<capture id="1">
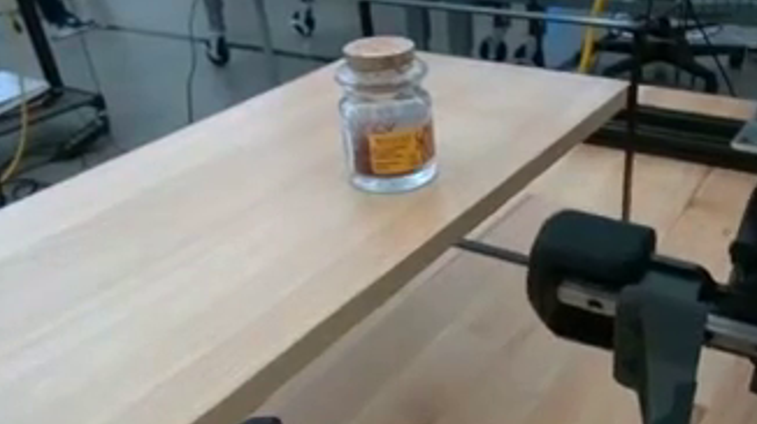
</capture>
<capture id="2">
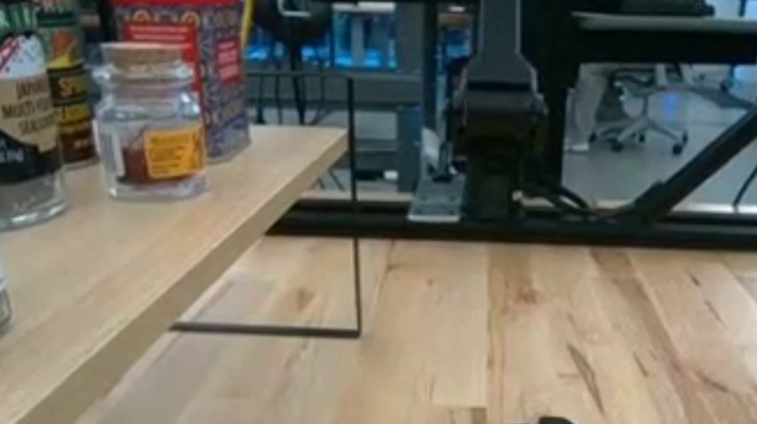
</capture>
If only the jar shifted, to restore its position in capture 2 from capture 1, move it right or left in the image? left
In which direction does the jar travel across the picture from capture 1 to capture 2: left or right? left
